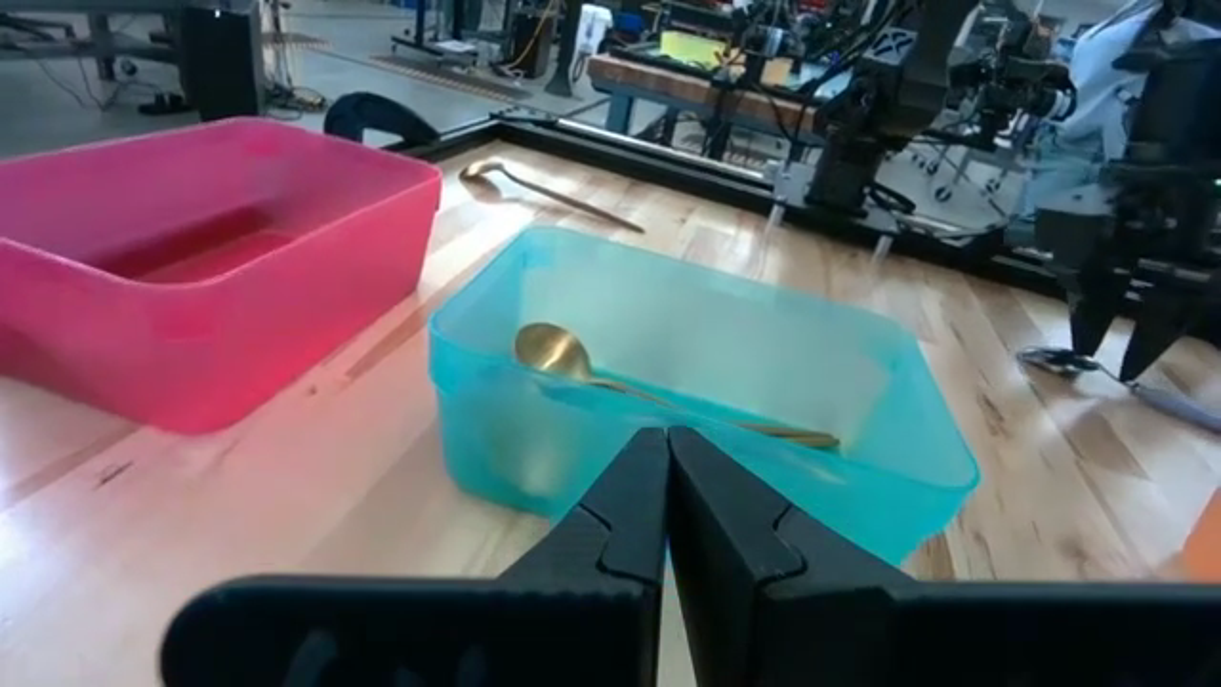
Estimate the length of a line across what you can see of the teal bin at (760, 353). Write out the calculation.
Actual size ≈ 17.7 cm
Edge pixels: (431, 341), (976, 481)
Size in the image = √((976 − 431)² + (481 − 341)²) = 563 px
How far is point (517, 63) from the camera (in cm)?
530.7
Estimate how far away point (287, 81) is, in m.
3.650
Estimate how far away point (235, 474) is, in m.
0.221
